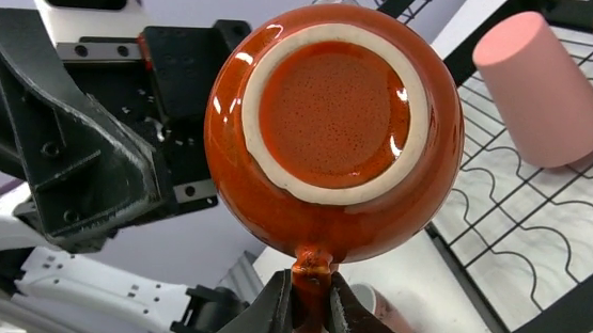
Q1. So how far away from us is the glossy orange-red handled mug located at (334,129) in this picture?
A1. 11.3cm

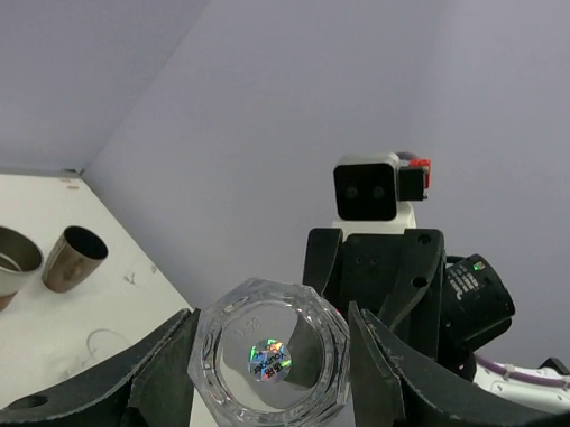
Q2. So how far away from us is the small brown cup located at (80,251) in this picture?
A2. 62.2cm

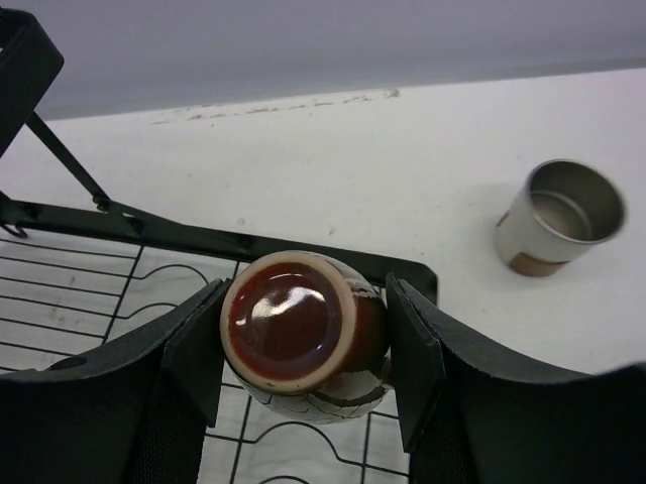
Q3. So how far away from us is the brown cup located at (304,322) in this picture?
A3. 11.4cm

